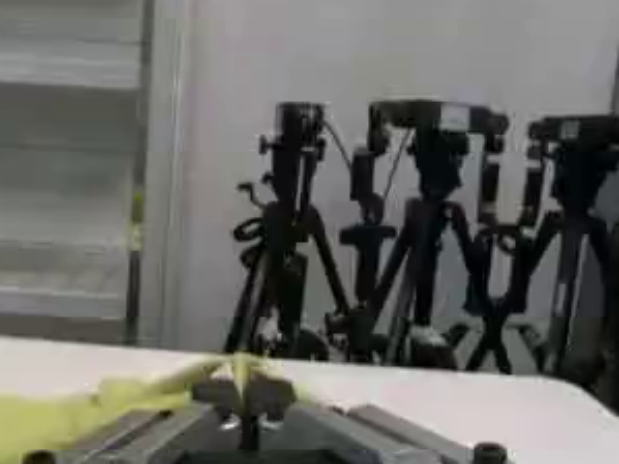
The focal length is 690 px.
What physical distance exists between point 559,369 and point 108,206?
92.7cm

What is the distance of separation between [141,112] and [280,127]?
304mm

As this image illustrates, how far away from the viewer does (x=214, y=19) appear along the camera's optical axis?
1619mm

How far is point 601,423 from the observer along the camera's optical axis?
593 mm

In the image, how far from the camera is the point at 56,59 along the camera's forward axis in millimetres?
1030

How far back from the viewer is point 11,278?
1137mm

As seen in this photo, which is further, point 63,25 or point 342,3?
point 342,3

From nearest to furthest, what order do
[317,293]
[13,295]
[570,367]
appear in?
1. [13,295]
2. [570,367]
3. [317,293]

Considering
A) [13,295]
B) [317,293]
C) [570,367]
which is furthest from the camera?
[317,293]

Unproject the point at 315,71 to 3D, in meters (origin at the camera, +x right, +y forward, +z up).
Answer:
(0.008, 1.675, 0.385)

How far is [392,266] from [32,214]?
0.753 m

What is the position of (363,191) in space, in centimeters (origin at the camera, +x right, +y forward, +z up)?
(9.0, 123.8, 7.1)

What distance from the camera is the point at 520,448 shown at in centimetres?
52.7

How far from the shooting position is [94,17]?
141.3 centimetres

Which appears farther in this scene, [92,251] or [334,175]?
[334,175]

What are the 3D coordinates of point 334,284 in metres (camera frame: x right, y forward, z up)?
(0.041, 1.288, -0.098)

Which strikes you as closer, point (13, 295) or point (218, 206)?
point (13, 295)

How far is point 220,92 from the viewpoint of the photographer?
1638 millimetres

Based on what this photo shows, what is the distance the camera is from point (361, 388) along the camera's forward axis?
610 millimetres

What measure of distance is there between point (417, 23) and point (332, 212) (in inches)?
19.73

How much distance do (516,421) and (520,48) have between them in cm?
135.6

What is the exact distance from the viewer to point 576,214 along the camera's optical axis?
133.2 centimetres

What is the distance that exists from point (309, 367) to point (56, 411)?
0.840 ft
